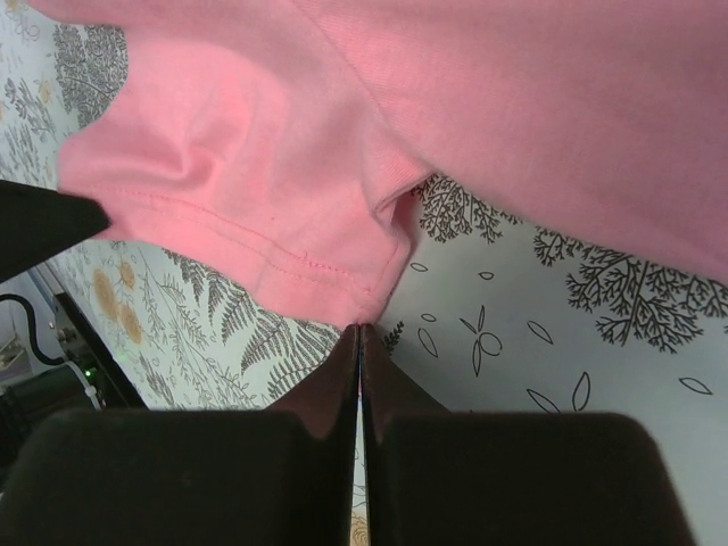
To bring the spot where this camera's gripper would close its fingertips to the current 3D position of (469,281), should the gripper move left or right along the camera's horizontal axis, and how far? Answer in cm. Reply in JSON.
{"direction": "right", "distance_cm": 3.0}

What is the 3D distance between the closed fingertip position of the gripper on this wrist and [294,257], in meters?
0.036

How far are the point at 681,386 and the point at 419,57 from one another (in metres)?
0.089

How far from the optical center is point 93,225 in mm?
185

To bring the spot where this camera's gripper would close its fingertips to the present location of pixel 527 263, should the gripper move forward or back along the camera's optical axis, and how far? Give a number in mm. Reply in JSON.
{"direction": "back", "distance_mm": 40}

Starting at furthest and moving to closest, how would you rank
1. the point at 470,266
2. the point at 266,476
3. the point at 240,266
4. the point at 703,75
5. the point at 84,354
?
the point at 84,354, the point at 240,266, the point at 470,266, the point at 703,75, the point at 266,476

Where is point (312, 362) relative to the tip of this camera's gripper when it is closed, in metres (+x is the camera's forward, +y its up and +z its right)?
(0.028, -0.014, -0.019)

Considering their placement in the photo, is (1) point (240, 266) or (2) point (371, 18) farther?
(1) point (240, 266)

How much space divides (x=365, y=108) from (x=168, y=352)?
221mm

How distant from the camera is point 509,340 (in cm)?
11.8

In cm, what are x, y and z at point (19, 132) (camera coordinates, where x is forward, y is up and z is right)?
(36.1, 11.9, -28.1)

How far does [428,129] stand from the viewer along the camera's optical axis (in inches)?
3.82

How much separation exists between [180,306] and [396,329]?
0.494ft

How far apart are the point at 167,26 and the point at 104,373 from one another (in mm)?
291

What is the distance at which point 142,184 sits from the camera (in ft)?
0.602

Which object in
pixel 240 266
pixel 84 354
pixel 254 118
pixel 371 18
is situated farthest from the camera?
pixel 84 354

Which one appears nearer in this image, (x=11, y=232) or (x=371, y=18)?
(x=371, y=18)

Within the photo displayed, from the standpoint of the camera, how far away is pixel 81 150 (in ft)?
0.616

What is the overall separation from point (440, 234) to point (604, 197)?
0.046 m

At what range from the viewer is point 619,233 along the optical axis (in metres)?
0.086

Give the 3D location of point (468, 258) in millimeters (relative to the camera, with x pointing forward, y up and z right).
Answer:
(120, 5, 28)

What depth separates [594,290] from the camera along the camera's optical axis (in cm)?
10.0

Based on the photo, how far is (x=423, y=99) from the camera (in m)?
0.096

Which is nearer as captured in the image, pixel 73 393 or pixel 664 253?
pixel 664 253

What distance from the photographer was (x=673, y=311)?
91 millimetres

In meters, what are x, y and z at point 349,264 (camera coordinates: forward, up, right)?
(0.143, 0.004, -0.005)

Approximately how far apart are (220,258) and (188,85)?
2.72 inches
